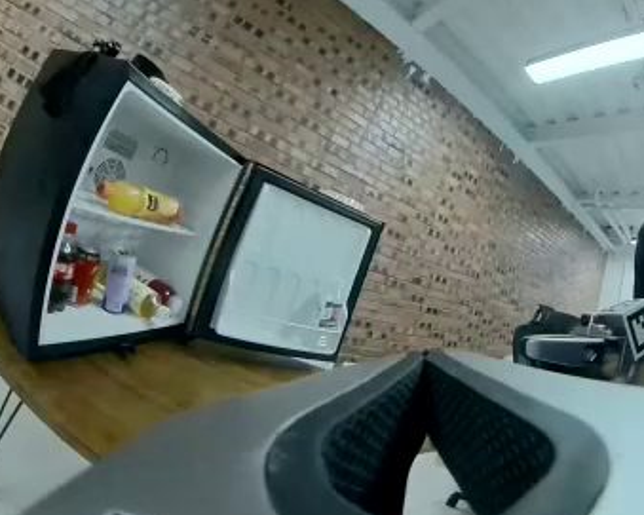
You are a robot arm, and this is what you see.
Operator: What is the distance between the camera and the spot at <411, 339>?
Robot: 209.1 centimetres
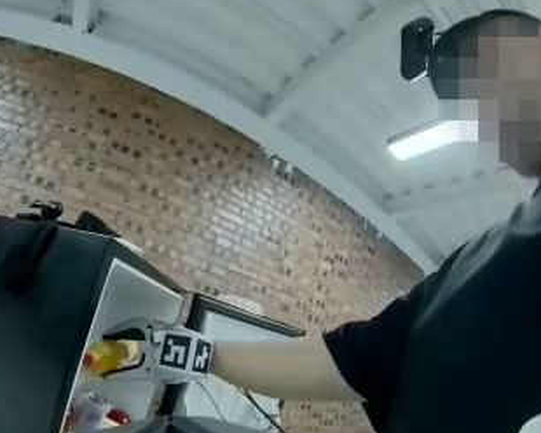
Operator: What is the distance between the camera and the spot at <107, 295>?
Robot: 59.6 centimetres
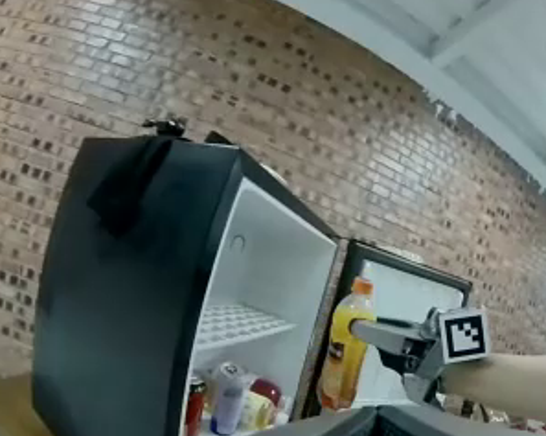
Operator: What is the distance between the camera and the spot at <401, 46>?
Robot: 160.0 centimetres
